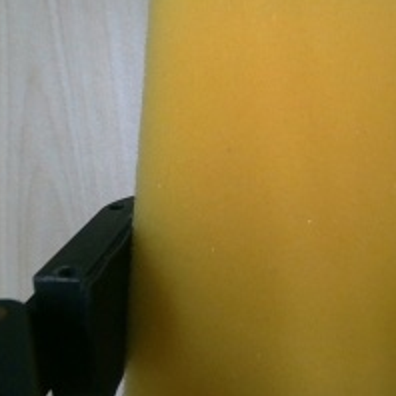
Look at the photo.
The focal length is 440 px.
From the viewpoint of this photo, the sponge at pixel (320, 189) is 0.065 m away.
Going straight from the sponge at pixel (320, 189) to the spot at pixel (113, 232) covers 0.035 m.
The depth of the spot at pixel (66, 369) is 0.066 m.
The estimated depth of the spot at pixel (236, 336) from the camera is 0.067 m.
Taking the spot at pixel (113, 232) as the reference, the spot at pixel (6, 3) is farther away by 0.136 m.
From where the picture was taken, the spot at pixel (220, 256) is about 0.068 m away.
The 3D distance between the spot at pixel (115, 249) and the spot at pixel (66, 369) comes to 0.018 m.
The distance between the lens and the spot at pixel (115, 249) is 0.072 m.
